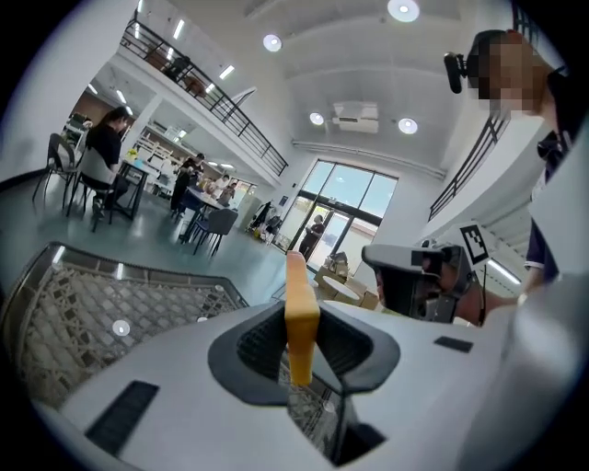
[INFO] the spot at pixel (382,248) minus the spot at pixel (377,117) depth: -9.4 ft
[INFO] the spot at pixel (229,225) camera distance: 6.2 ft
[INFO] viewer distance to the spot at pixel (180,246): 5.3 ft
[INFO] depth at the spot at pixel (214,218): 5.4 ft
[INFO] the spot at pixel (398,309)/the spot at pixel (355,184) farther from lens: the spot at pixel (355,184)
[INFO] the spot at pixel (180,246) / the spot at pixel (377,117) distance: 18.5 ft
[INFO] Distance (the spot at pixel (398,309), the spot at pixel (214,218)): 6.3 ft
